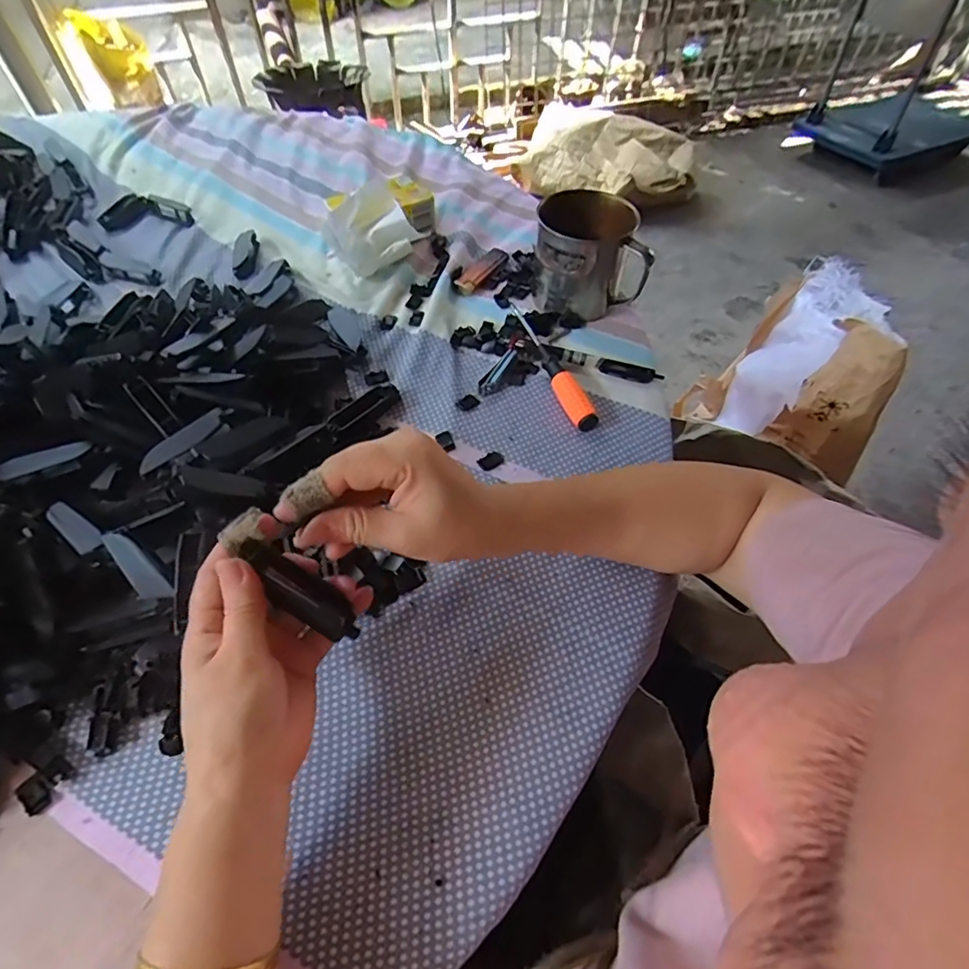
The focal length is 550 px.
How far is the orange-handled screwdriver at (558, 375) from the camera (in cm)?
49.3
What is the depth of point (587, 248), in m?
0.483
